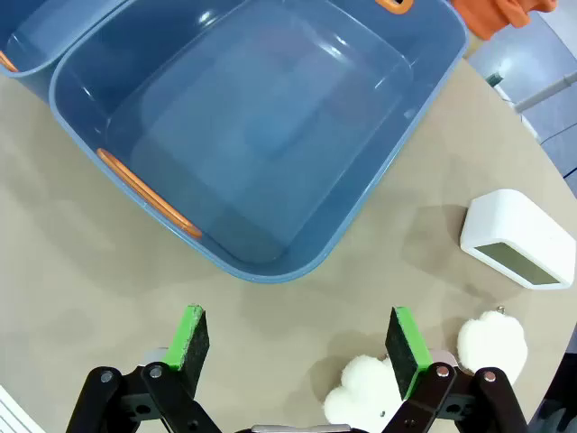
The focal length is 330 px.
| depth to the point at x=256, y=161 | 0.251 m |
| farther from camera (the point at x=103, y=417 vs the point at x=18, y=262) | The point at x=18, y=262 |
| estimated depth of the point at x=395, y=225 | 0.272 m |
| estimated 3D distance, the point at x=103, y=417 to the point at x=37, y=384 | 0.243 m |
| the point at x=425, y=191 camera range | 0.281 m |
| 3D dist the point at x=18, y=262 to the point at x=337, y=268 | 0.281 m |
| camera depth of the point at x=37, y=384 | 0.206 m |
